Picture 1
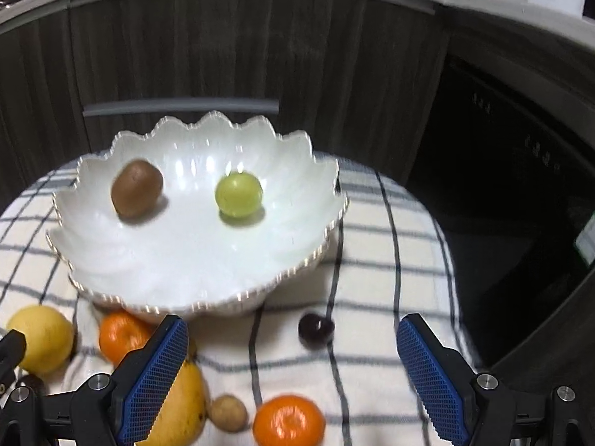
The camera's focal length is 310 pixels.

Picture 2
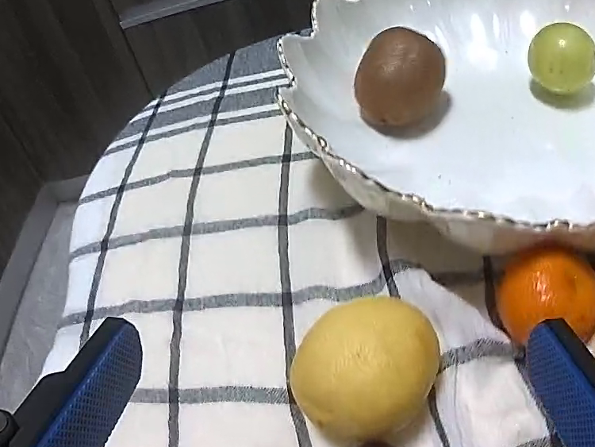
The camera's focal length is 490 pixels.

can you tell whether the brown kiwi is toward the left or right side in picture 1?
left
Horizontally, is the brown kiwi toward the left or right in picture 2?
right
